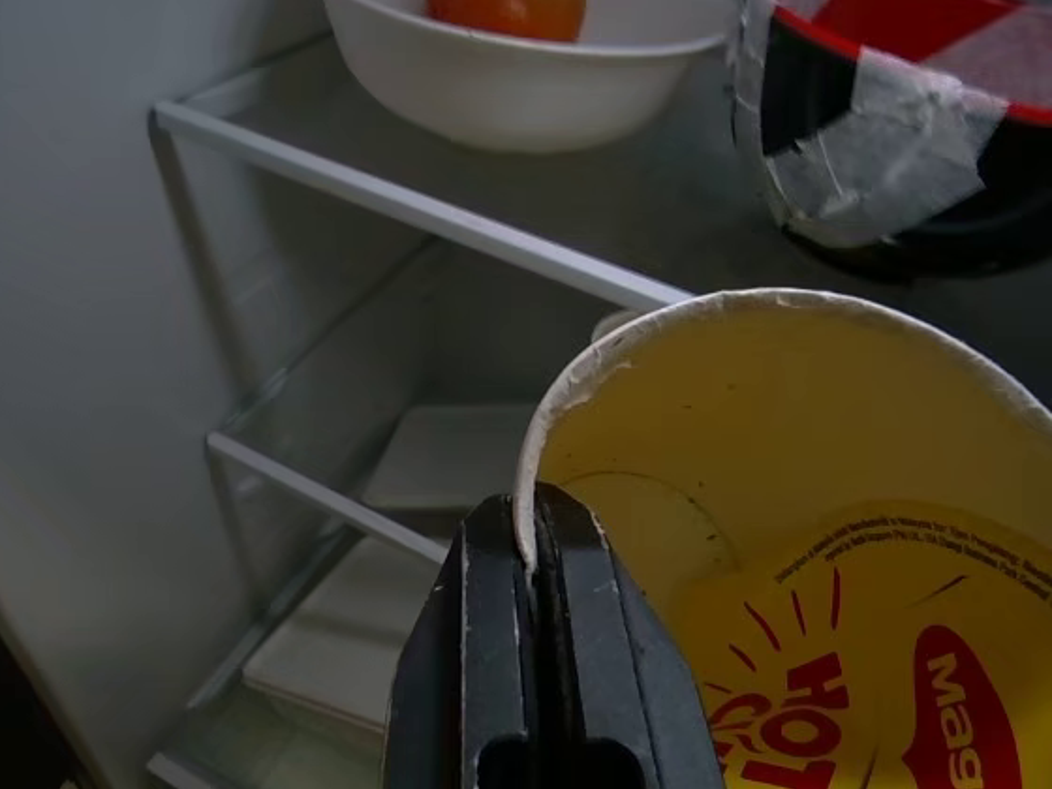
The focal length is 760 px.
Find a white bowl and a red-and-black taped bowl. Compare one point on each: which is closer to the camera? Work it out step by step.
White bowl: at (508, 62), depth ≈ 23.2 cm
Red-and-black taped bowl: at (902, 100), depth ≈ 19.0 cm
Compare the depths: 19.0 < 23.2
Closer: red-and-black taped bowl
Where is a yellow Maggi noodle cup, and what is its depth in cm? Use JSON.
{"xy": [789, 511], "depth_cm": 14.1}
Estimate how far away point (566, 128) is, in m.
0.26
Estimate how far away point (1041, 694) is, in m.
0.11
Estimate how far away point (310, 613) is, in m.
0.53
